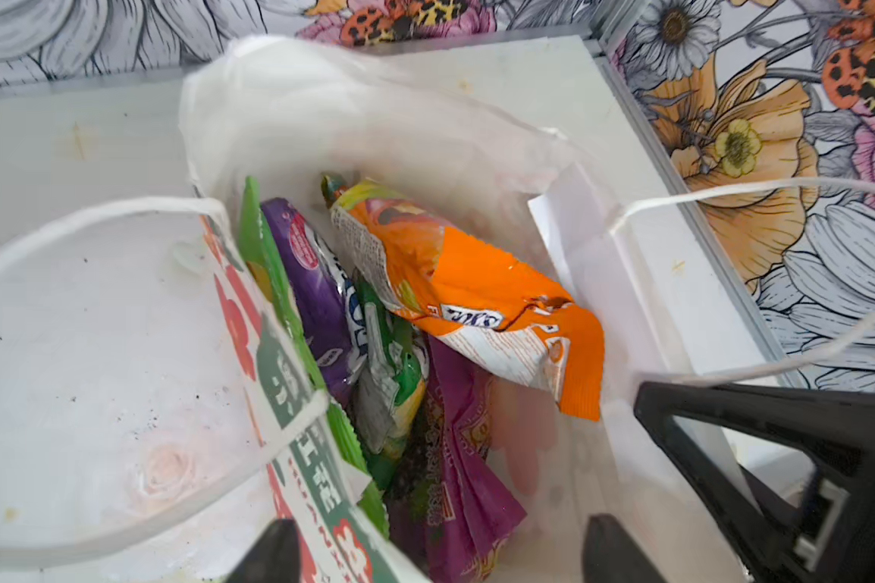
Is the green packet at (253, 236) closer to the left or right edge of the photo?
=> left
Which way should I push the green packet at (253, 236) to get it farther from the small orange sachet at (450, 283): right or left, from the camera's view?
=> left
